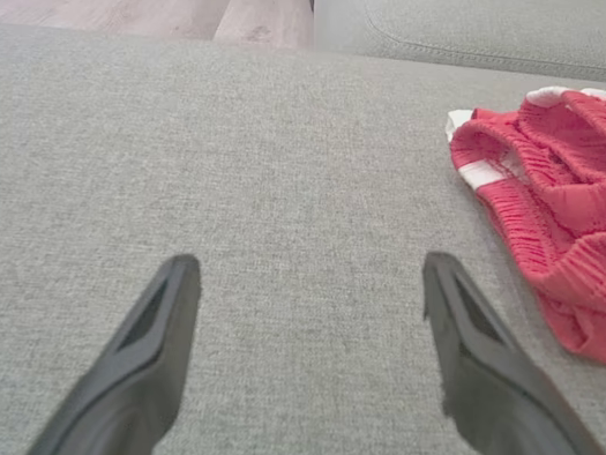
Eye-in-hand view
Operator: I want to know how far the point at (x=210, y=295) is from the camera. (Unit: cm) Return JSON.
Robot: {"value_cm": 19.2}
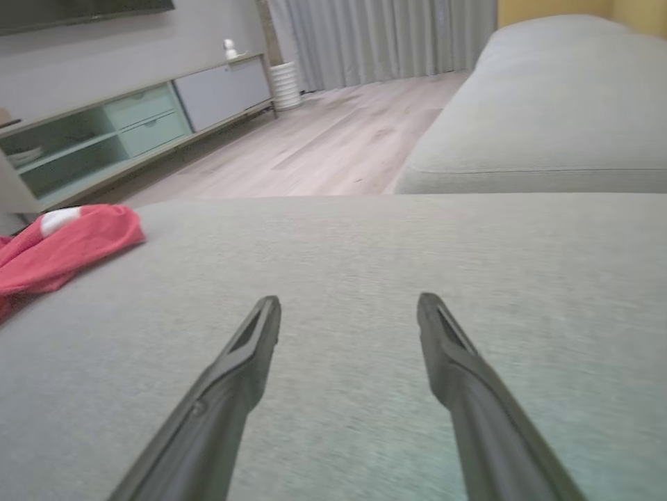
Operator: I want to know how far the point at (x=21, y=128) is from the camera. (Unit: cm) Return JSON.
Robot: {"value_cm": 155.0}
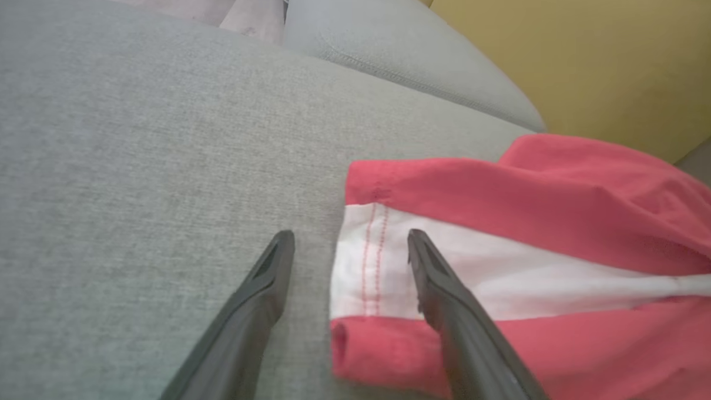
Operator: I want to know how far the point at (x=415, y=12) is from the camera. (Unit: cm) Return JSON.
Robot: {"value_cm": 82.5}
